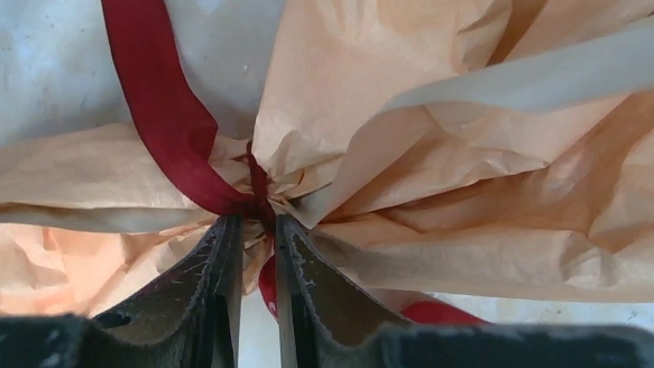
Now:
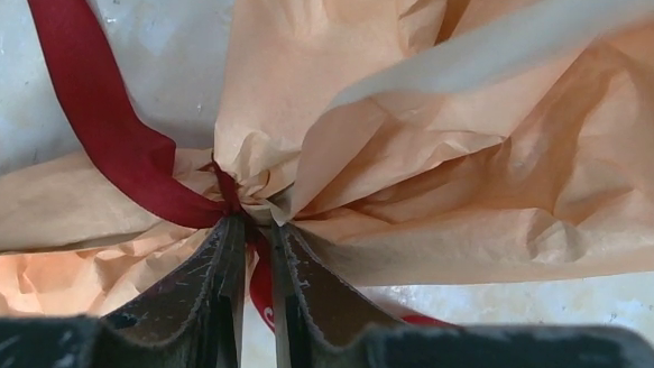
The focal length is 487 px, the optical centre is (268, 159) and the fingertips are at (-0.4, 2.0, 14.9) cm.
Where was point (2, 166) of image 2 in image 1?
[52, 109]
